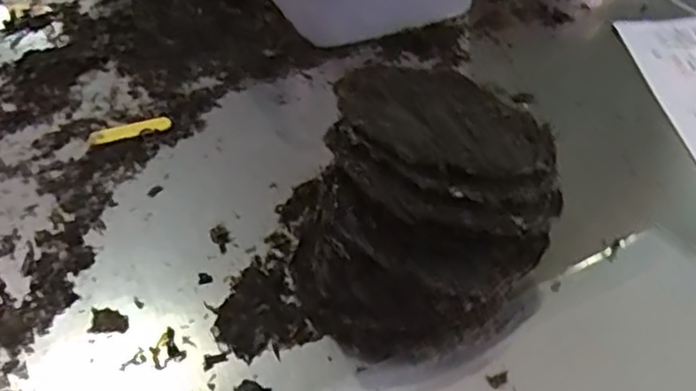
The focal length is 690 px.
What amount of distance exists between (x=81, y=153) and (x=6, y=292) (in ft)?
0.631

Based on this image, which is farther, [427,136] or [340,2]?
[340,2]

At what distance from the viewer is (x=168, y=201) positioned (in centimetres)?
71.1

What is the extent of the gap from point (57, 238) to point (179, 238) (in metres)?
0.120

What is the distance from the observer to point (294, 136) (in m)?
0.790

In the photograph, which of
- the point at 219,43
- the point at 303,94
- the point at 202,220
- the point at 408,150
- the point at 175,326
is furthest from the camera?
the point at 219,43

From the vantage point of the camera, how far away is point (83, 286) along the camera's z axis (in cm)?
62.6

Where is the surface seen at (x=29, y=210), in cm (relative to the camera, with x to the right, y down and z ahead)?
(-32.6, 1.6, 70.2)

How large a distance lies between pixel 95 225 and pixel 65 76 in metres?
0.281

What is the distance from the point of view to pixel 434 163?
1.661 ft

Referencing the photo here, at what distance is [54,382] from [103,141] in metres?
0.303

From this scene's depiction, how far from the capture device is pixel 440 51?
911 mm

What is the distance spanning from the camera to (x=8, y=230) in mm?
684

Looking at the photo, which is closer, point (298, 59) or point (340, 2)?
point (298, 59)

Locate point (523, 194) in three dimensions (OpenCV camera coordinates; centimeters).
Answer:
(13.8, -0.1, 53.7)

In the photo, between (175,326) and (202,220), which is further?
(202,220)

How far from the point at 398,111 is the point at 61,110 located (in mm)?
464

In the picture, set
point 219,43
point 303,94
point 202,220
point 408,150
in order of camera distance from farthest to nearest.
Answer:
point 219,43 → point 303,94 → point 202,220 → point 408,150

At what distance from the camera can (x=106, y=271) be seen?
643 mm

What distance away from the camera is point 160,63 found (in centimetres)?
90.6

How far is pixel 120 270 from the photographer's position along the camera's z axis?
645 millimetres

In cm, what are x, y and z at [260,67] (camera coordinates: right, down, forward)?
(-11.2, -16.4, 88.0)
